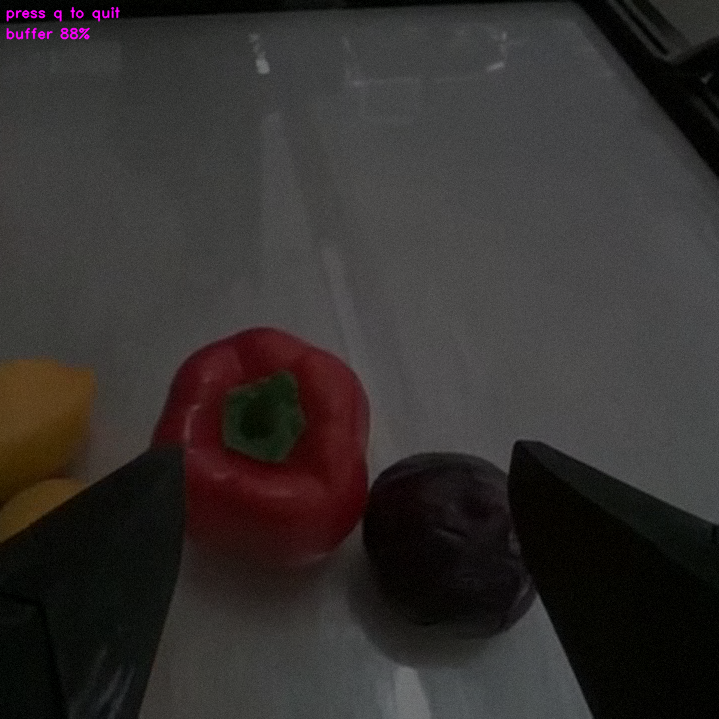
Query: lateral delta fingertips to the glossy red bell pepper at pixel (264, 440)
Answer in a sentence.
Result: The horizontal offset in the image from the tool tip to the glossy red bell pepper at pixel (264, 440) is 1.9 cm to the left.
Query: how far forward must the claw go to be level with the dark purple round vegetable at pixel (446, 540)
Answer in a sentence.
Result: To be level with the dark purple round vegetable at pixel (446, 540), the gripper must still advance 7.9 cm.
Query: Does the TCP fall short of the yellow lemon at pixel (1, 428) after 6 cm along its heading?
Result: yes
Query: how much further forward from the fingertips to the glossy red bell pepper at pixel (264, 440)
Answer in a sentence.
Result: Along the gripper's pointing direction, the glossy red bell pepper at pixel (264, 440) lies ahead of the fingertips by 8.8 cm.
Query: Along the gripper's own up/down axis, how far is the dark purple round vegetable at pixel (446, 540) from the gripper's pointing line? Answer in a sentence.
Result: The up/down move of the end effector in its own frame that lines it up with the dark purple round vegetable at pixel (446, 540) is 6.9 cm down.
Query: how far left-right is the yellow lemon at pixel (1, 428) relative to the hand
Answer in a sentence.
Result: I need to move sideways to line up with the yellow lemon at pixel (1, 428), and the move is 11.6 cm to the left.
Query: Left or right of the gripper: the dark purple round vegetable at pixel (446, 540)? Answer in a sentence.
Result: To center on the dark purple round vegetable at pixel (446, 540), the arm must translate right.
